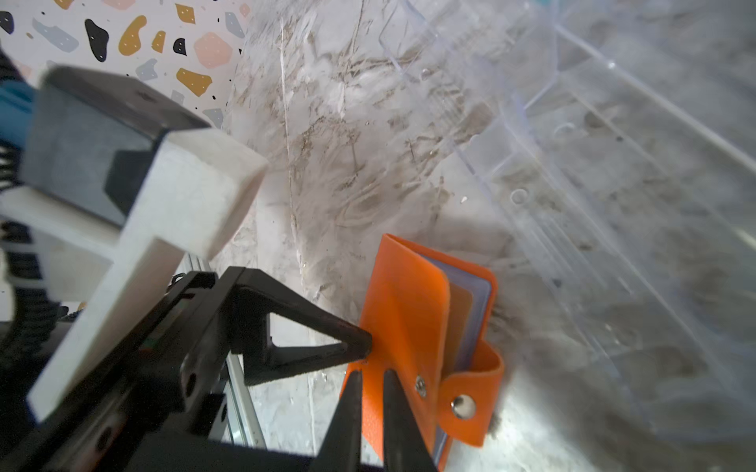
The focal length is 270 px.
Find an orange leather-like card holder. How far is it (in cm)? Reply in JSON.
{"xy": [429, 300], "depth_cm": 11.4}
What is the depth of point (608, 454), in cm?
9.2
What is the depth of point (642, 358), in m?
0.089
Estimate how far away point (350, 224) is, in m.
0.203
